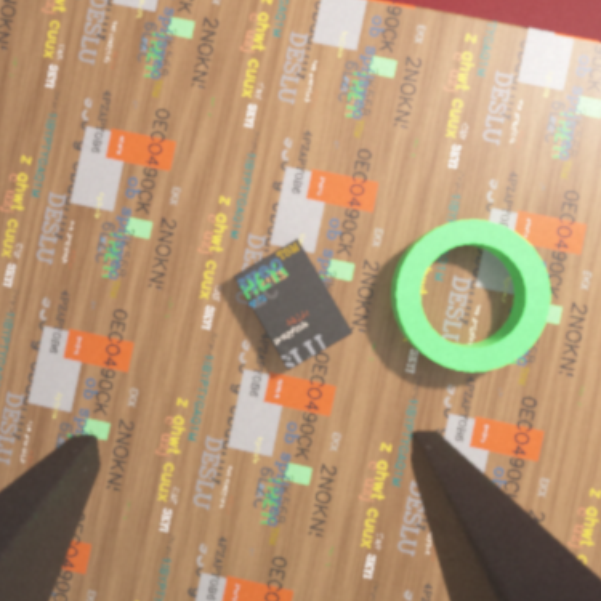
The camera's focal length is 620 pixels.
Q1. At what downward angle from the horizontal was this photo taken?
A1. 87°

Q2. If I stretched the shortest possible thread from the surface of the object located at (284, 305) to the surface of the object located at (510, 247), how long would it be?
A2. 35 mm

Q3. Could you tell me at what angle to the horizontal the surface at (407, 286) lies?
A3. 1°

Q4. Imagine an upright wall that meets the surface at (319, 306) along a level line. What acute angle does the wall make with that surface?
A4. 90°

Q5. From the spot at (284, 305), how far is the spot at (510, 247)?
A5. 168 mm

